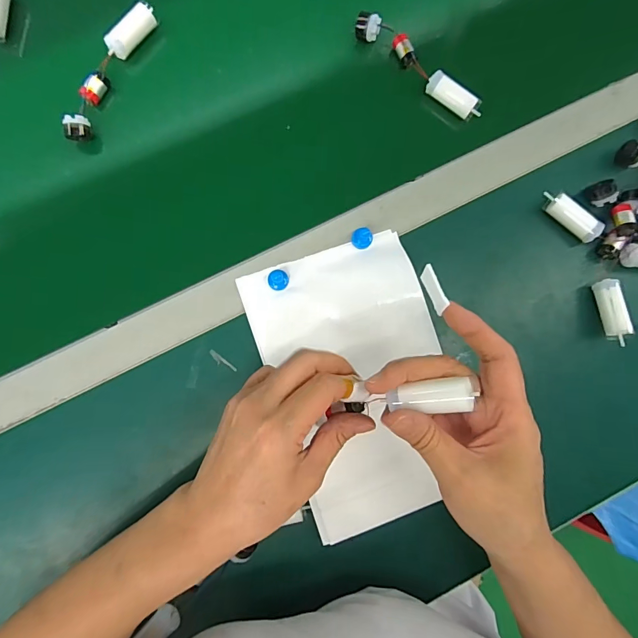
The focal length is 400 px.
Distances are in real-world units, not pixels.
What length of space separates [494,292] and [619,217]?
126 mm

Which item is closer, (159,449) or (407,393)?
(407,393)

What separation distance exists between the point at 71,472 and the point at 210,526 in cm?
19.5

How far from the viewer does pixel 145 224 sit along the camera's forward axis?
43.8 cm

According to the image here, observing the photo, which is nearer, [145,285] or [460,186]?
[460,186]

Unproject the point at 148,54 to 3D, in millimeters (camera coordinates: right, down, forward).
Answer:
(-165, -256, 386)

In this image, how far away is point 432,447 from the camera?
0.230m

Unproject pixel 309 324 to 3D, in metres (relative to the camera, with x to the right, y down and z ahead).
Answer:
(-0.009, 0.005, 0.362)

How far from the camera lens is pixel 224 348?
355mm

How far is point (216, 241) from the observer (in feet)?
1.587

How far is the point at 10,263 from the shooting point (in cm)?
44.1

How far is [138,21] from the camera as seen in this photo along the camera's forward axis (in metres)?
0.365

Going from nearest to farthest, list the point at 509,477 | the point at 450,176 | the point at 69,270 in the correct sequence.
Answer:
the point at 509,477 < the point at 450,176 < the point at 69,270

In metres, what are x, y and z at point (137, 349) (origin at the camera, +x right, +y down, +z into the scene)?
(-0.160, 0.027, 0.352)

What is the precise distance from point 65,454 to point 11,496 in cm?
5.5

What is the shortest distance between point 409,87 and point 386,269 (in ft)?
0.638

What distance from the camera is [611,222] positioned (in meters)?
0.366

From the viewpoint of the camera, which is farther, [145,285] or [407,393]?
[145,285]

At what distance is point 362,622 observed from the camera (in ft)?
0.905

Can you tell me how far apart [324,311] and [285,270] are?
0.171 ft

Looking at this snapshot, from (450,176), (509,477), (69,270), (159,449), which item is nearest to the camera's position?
(509,477)

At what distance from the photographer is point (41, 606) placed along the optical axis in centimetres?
25.5

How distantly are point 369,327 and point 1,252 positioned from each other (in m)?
0.405
